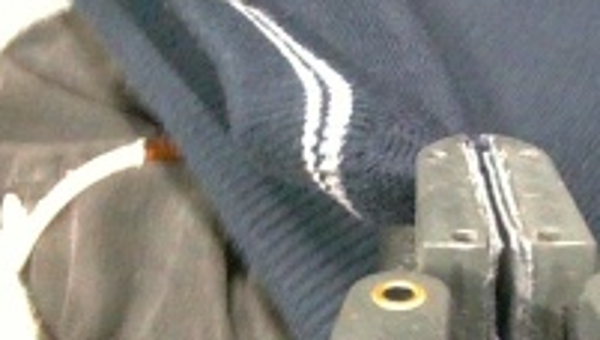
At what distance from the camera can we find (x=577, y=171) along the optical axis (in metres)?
0.146

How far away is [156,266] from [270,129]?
148 mm

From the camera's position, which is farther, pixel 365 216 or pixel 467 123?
pixel 467 123

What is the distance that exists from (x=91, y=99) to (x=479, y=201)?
28.9cm

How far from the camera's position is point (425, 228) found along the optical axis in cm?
8.0

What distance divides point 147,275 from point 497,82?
0.542 feet

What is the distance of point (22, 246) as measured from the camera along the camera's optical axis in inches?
11.71

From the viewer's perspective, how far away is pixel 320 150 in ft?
0.437

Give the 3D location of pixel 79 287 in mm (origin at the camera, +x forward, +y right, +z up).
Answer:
(278, -85, -46)

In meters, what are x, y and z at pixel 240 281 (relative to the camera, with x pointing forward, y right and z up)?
(0.255, -0.021, -0.042)

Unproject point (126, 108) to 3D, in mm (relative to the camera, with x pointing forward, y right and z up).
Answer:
(326, -79, 29)

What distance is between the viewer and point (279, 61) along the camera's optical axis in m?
0.155

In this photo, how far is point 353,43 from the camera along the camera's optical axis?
0.171 metres

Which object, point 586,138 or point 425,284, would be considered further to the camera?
point 586,138

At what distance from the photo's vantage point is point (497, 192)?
8.9 cm

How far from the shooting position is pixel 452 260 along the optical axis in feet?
0.248

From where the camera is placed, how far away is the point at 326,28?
0.570 feet

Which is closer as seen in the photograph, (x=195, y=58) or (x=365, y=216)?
(x=365, y=216)

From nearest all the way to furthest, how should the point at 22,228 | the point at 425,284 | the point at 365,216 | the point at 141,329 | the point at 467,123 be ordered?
the point at 425,284, the point at 365,216, the point at 467,123, the point at 141,329, the point at 22,228

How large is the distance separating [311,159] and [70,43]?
0.895 ft

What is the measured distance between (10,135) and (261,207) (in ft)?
0.792

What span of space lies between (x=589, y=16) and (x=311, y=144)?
88 mm

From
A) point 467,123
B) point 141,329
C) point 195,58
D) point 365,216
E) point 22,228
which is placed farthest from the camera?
point 22,228
